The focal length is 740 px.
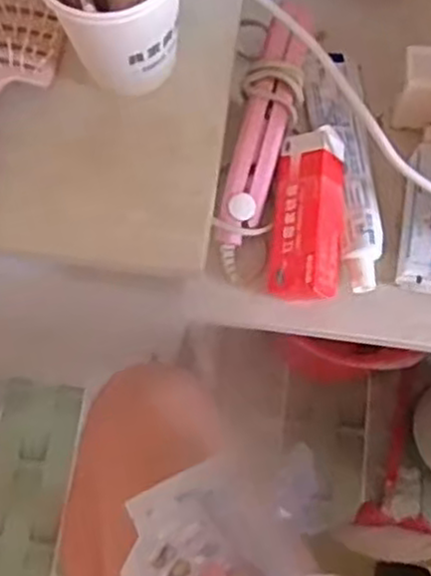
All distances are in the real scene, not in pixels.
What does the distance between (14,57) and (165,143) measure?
0.09 m

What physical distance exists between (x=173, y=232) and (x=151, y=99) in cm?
8.2

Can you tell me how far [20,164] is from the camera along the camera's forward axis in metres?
0.41

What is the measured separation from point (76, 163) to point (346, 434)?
760 millimetres

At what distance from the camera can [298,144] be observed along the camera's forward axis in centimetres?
48.3

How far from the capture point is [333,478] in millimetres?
1058

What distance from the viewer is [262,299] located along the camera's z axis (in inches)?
18.96

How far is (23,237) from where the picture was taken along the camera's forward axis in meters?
0.40

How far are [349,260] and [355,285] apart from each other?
1.6cm

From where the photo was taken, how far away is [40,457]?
1079 millimetres

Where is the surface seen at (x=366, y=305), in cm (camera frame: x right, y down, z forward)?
(9.7, 1.0, 47.8)

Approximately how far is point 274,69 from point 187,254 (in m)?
0.16

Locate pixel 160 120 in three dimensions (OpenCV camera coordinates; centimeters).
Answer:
(-3.1, -9.5, 41.5)

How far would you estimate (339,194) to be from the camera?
48.0 centimetres

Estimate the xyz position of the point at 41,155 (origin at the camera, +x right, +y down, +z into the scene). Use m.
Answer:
(-0.098, -0.075, 0.414)

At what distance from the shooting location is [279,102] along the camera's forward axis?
0.48 meters

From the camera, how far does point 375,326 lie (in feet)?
1.57
